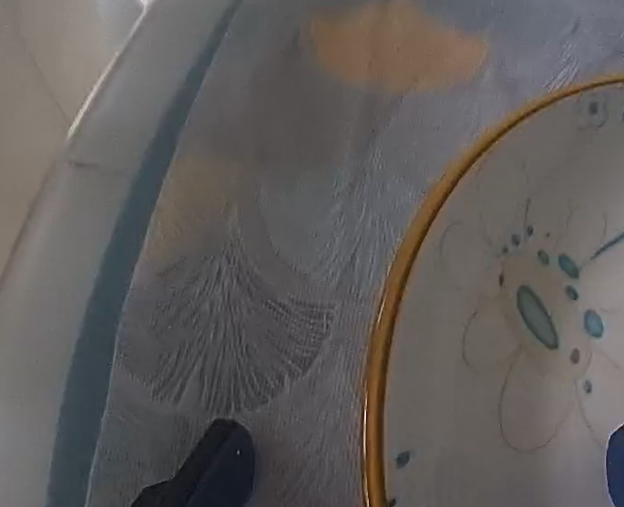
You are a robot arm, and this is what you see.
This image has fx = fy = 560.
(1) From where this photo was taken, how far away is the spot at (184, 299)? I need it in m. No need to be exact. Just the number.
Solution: 0.15
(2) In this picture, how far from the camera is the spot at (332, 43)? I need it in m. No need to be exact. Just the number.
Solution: 0.21
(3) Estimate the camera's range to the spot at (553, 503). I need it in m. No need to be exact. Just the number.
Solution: 0.11
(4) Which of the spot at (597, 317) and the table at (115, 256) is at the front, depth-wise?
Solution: spot at (597, 317)
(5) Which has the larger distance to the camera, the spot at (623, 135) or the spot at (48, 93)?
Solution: spot at (48, 93)
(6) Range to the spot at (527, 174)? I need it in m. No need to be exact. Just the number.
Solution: 0.13
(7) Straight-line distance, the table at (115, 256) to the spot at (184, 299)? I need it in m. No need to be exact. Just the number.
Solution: 0.03
